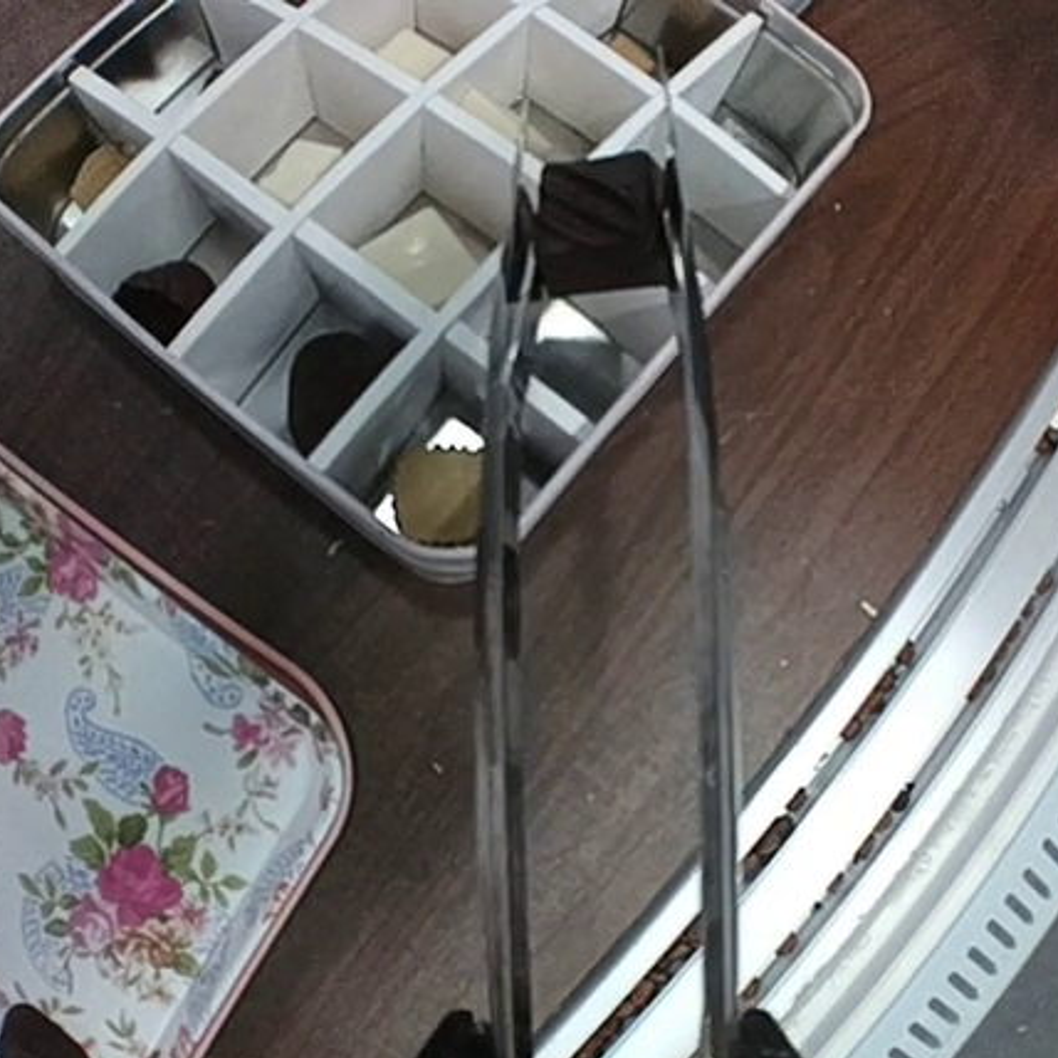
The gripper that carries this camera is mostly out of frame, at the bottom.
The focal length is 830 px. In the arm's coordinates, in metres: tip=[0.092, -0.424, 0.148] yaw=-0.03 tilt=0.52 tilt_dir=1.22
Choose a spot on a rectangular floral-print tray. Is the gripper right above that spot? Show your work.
Rectangular floral-print tray: pixel (63, 765)
Going straight down, the gripper lands at: (518, 836)
Offset right in the picture ≈ -0.132 m
Offset up in the picture ≈ 0.017 m
Picture right, in the arm's axes = (cos(yaw), sin(yaw)) = (cos(-0.03), sin(-0.03)) = (1.000, -0.030)
Picture up, in the arm's axes = (-sin(yaw), cos(yaw)) = (0.030, 1.000)
Move = offset right × picture right + offset up × picture up = -0.132 × (1.000, -0.030) + 0.017 × (0.030, 1.000) = (-0.131, 0.021) m
New position = tip + move = (0.092, -0.424) + (-0.131, 0.021) = (-0.039, -0.403) m
Length of the move = √((-0.131)² + 0.021²) = 0.133 m
Lined up (within 0.02 m)? 0.133 ≥ 0.02, so no
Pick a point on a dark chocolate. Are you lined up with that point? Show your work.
Dark chocolate: pixel (601, 208)
Going straight down, the gripper lands at: (518, 836)
Offset right in the picture ≈ 0.000 m
Offset up in the picture ≈ 0.110 m
Picture right, in the arm's axes = (cos(yaw), sin(yaw)) = (cos(-0.03), sin(-0.03)) = (1.000, -0.030)
Picture up, in the arm's axes = (-sin(yaw), cos(yaw)) = (0.030, 1.000)
Move = offset right × picture right + offset up × picture up = 0.000 × (1.000, -0.030) + 0.110 × (0.030, 1.000) = (0.003, 0.110) m
New position = tip + move = (0.092, -0.424) + (0.003, 0.110) = (0.095, -0.314) m
Length of the move = √(0.003² + 0.110²) = 0.110 m
Lined up (within 0.02 m)? 0.110 ≥ 0.02, so no
